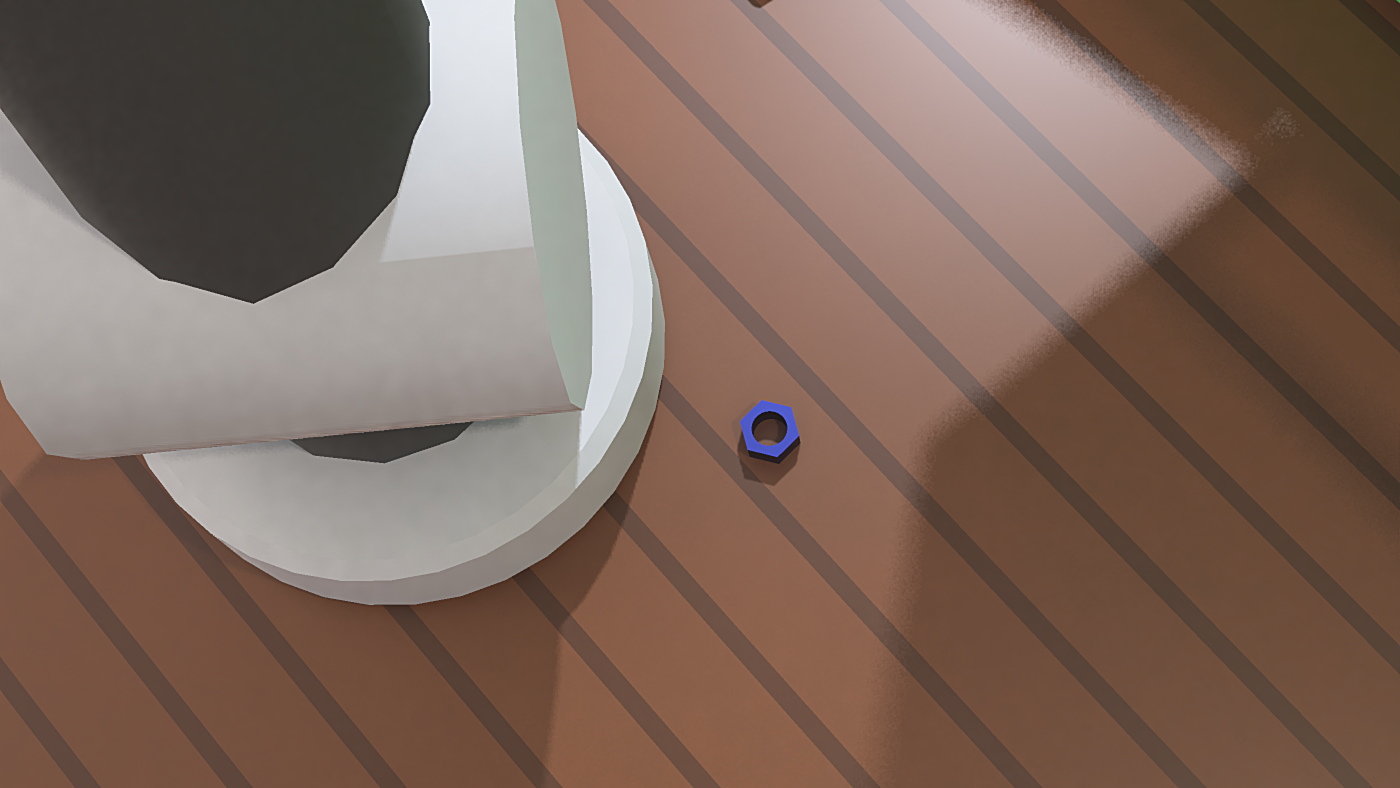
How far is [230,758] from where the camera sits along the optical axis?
1.821ft

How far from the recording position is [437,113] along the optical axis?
431mm

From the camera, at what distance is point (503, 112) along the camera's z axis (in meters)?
0.430

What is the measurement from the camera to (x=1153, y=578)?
547 millimetres

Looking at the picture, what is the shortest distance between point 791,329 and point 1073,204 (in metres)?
0.076

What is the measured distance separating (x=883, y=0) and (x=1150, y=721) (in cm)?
19.5

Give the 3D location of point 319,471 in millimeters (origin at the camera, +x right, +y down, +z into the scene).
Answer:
(-88, 18, 537)

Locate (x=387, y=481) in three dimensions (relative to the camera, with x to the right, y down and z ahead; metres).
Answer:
(-0.072, 0.020, 0.535)

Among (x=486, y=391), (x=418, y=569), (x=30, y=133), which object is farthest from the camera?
(x=418, y=569)

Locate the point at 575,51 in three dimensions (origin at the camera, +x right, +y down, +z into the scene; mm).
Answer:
(-32, -88, 600)

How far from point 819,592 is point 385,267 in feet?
0.537

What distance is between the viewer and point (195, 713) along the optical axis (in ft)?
1.834

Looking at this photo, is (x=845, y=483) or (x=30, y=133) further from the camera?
(x=845, y=483)

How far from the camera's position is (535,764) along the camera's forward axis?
0.548 metres

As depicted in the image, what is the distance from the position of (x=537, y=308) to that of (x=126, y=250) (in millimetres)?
77

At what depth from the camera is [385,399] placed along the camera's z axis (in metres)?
0.458

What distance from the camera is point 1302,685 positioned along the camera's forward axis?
53.6 cm

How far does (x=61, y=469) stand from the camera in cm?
58.0

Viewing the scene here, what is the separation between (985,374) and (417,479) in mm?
140

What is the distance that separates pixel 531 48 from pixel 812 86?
0.487 ft

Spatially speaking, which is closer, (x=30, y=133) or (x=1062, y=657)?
(x=30, y=133)

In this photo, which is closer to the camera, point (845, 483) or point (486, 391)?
point (486, 391)

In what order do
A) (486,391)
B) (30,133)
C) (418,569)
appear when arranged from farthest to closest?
(418,569) > (486,391) > (30,133)
